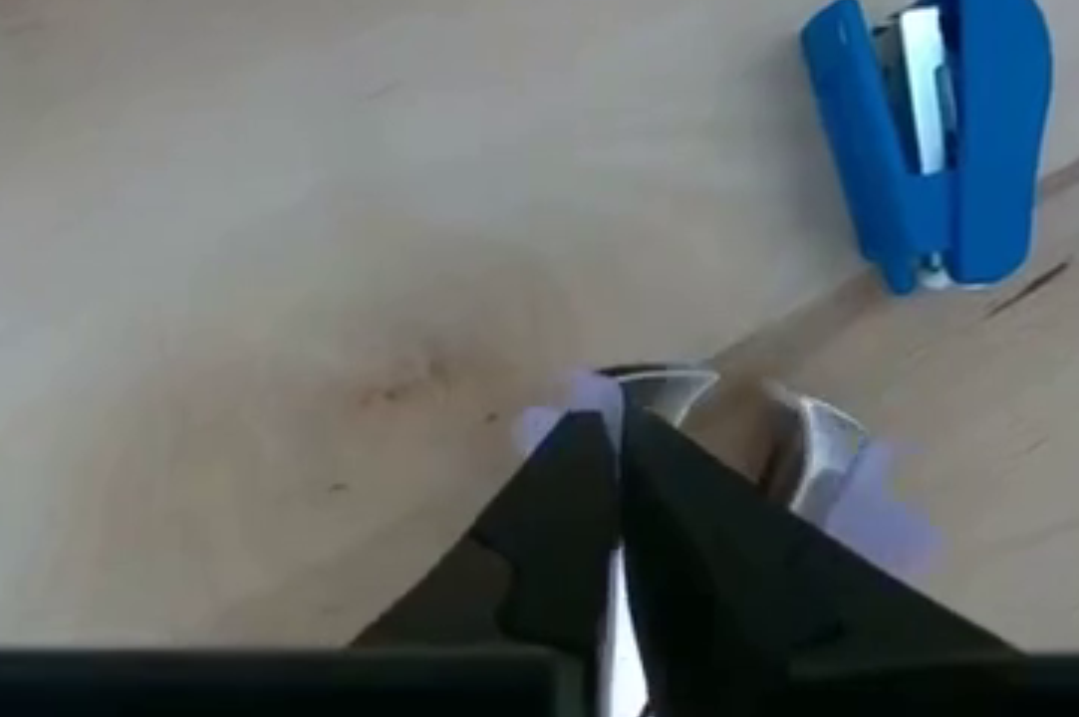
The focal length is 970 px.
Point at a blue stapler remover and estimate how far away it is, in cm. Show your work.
Pixel: (937, 85)
Endpoints: (917, 3), (979, 286)
Apparent size = √((979 − 917)² + (286 − 3)²) = 290 px
Physical size ≈ 3.6 cm
Distance from the camera = focal length × physical size / apparent size = 970 × 3.6 / 290 = 12.0 cm
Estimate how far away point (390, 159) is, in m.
0.128
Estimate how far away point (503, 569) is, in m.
0.069
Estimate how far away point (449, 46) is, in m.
0.129
